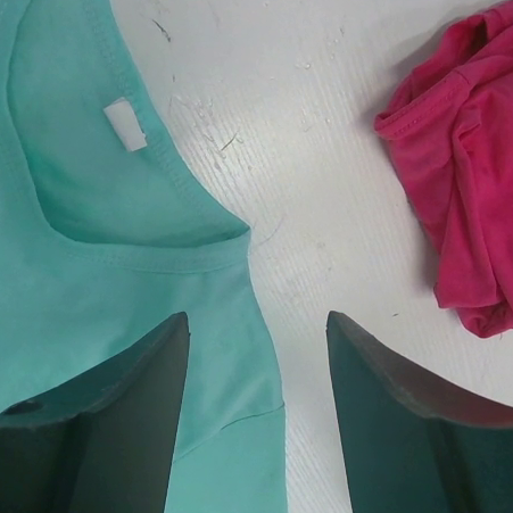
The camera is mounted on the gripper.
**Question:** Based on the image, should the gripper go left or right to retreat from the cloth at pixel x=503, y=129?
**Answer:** Left.

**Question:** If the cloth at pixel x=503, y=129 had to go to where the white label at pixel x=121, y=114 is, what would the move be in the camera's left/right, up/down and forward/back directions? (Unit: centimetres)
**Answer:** Left 21.7 centimetres / up 0.1 centimetres / back 2.1 centimetres.

